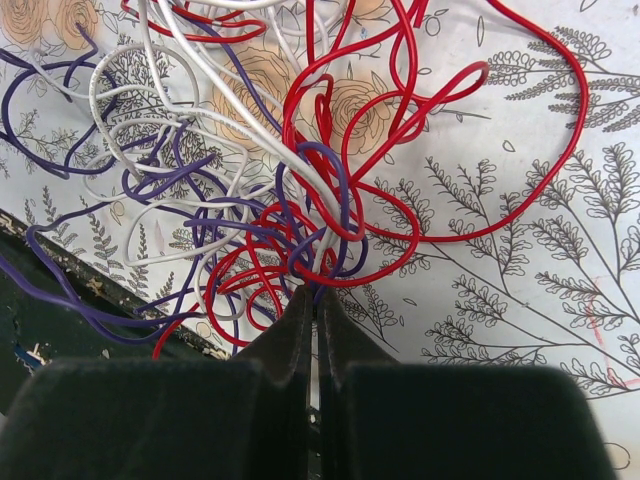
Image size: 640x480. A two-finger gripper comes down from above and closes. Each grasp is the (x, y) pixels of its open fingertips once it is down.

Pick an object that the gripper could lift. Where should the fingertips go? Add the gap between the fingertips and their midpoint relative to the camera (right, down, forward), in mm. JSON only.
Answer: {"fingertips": [[369, 236], [412, 296]], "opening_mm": 26, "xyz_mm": [25, 8, 138]}

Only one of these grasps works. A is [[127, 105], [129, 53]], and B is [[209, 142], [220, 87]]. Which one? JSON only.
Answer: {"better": "B", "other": "misses"}

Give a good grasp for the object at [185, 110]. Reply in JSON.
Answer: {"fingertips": [[217, 151], [229, 82]]}

